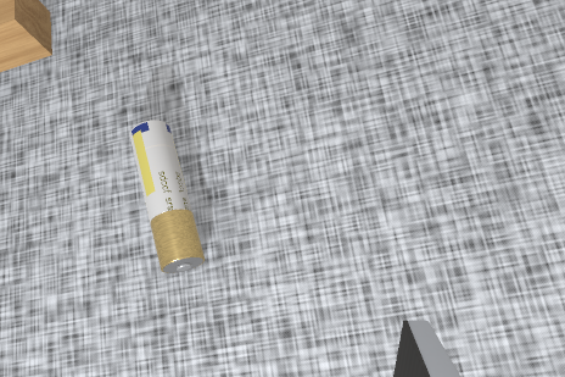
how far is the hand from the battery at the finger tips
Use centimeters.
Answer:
About 10.5 centimetres.
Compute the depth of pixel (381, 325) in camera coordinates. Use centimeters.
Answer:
About 17.9 centimetres.
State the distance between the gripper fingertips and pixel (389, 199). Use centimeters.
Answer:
About 12.5 centimetres.
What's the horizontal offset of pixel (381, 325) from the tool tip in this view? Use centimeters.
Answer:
6.7 centimetres right.
